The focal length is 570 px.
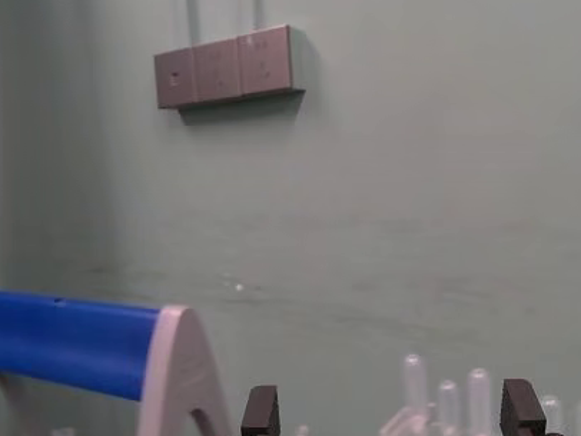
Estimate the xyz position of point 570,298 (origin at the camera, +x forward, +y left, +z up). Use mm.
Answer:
(615, -320, -92)

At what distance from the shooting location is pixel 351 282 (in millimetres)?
787

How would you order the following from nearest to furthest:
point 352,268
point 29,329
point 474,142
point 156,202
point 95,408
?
1. point 29,329
2. point 474,142
3. point 352,268
4. point 156,202
5. point 95,408

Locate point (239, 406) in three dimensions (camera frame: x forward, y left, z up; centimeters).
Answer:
(92.9, 8.0, -30.4)

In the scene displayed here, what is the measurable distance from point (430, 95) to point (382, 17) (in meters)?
0.123

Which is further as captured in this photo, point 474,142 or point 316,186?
point 316,186

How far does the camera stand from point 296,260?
840 millimetres

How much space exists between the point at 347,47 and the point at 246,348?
486 millimetres

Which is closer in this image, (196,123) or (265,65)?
(265,65)

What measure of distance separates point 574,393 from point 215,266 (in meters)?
0.562

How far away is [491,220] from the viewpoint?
0.662 metres

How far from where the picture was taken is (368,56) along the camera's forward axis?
738mm

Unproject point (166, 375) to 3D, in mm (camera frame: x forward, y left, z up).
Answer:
(428, 89, -115)

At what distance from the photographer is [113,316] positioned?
1.564ft

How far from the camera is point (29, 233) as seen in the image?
1.238m

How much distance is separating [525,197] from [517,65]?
0.156m

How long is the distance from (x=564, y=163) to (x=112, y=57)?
0.787m

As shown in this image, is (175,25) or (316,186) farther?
(175,25)

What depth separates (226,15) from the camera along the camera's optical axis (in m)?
0.864

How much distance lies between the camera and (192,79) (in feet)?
2.863

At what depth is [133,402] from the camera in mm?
1076

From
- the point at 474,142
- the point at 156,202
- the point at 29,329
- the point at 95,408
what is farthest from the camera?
the point at 95,408

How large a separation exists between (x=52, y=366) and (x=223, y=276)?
16.99 inches
